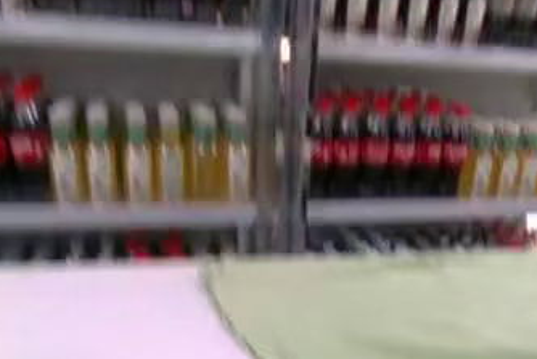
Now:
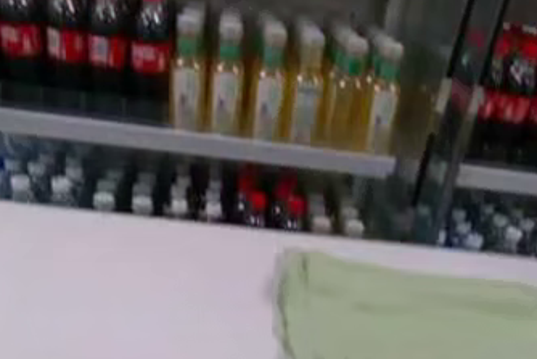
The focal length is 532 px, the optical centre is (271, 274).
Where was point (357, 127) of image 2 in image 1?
[220, 184]
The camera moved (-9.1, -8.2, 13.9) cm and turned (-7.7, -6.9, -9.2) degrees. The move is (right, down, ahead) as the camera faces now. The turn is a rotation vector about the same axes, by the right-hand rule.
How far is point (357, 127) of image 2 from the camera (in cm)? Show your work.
Match in image 1: (220, 184)
Lens distortion: small
Corrected for the turn = (220, 184) rotated by (7.7, 6.9, 9.2) degrees = (305, 107)
Disparity in x = 305 - 357 = -52 px
Pixels from centre = 305 - 271 = 34 px
Depth = (focal length · move right - pixels from centre · move ahead) / disparity = (532 · (-9.1) - 34 · 13.9) / (-52) = (-4841.2 - 472.6) / (-52) = -5313.8 / (-52) = 102.2 cm
